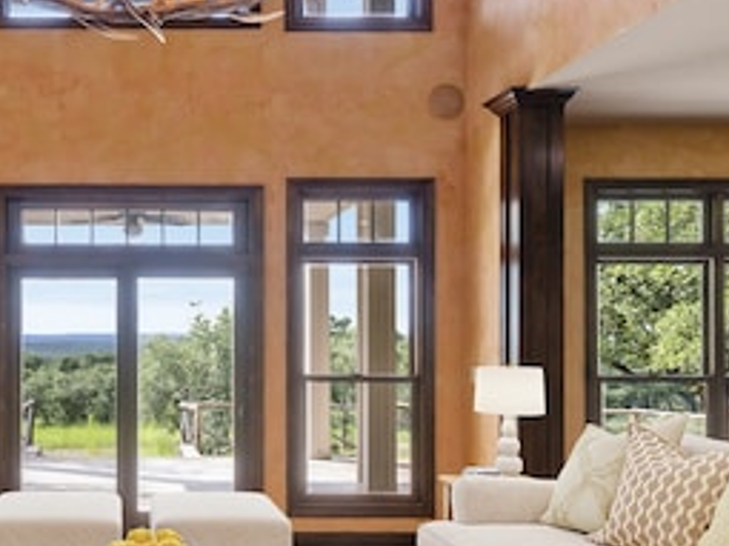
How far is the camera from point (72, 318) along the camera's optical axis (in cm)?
660

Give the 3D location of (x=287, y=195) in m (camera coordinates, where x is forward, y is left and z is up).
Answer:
(6.74, 0.51, 0.49)

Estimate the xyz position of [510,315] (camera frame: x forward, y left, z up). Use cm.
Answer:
(603, -78, -25)

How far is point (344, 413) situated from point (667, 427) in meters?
2.64

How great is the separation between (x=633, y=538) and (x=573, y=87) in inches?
103

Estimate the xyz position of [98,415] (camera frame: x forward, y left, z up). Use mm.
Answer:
(6630, 1741, -938)

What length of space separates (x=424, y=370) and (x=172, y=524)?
2.58 m

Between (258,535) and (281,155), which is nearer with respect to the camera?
(258,535)

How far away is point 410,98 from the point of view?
6922 mm

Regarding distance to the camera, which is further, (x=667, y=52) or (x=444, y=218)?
(x=444, y=218)

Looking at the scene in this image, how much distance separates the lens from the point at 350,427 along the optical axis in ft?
22.6

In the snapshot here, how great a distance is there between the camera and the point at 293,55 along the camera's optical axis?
6.80 meters

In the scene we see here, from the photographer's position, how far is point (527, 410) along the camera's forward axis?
533cm

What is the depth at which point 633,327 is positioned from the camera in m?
6.86

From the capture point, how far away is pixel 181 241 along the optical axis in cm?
674

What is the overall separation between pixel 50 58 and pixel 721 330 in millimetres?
4536

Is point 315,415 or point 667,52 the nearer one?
point 667,52

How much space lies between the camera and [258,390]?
670 centimetres

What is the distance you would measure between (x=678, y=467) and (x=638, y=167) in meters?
3.07

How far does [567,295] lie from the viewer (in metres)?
6.80

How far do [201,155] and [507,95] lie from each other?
191 centimetres
